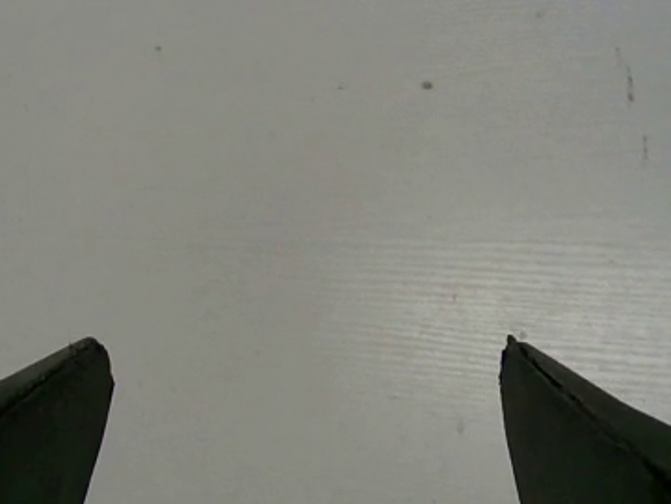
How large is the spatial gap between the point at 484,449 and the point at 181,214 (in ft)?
0.80

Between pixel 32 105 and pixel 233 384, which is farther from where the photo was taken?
pixel 32 105

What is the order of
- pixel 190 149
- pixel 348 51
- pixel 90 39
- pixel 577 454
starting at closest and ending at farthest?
1. pixel 577 454
2. pixel 348 51
3. pixel 190 149
4. pixel 90 39

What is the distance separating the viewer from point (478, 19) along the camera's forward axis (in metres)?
0.43

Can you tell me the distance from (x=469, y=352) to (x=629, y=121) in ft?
0.48

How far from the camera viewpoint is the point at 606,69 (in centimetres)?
39.1

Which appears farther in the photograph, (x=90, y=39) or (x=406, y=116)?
(x=90, y=39)

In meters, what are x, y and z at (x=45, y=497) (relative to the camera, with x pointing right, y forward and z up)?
(-0.047, 0.115, -0.039)

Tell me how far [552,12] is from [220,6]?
22.8 cm

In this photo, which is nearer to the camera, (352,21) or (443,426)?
(443,426)

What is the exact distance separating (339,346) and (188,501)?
12.8 centimetres

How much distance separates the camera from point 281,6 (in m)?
0.49

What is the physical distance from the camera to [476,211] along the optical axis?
0.40 m

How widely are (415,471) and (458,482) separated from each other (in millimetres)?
23

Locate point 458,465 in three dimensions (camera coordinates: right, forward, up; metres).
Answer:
(0.062, 0.366, -0.109)

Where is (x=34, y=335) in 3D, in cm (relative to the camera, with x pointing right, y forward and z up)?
(-20.8, 50.0, -5.8)

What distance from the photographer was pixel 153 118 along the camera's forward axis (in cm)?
50.8

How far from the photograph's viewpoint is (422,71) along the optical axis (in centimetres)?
43.4

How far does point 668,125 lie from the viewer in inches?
14.59

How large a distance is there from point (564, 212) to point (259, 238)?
0.18m

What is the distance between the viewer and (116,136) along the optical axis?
20.40 inches

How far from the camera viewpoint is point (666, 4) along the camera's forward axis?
387mm

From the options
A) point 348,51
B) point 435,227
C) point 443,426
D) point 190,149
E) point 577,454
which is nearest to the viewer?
point 577,454
